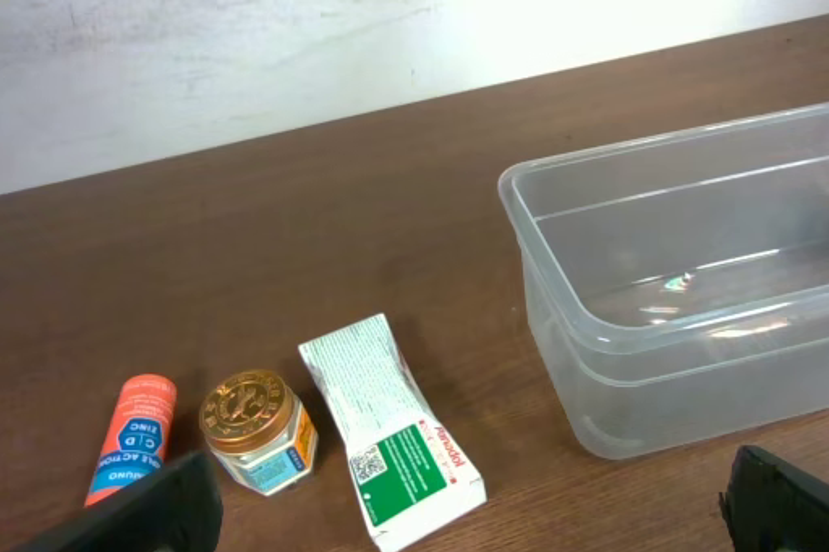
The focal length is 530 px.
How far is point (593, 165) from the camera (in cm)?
27.5
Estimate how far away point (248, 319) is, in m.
0.349
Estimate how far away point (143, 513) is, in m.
0.074
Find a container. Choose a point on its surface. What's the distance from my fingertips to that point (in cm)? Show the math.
Where the fingertips would meet: at (473, 478), depth: about 9.5 cm
Container: at (761, 274), depth: about 33.9 cm
Forward = object depth - fingertip depth = 33.9 - 9.5 = 24.4 cm
Right of the fingertips: about 18.4 cm
Down from the fingertips: about -4.6 cm
Distance = sqrt(forward^2 + right^2 + down^2) = sqrt(24.4^2 + 18.4^2 + (-4.6)^2) = 30.9 cm
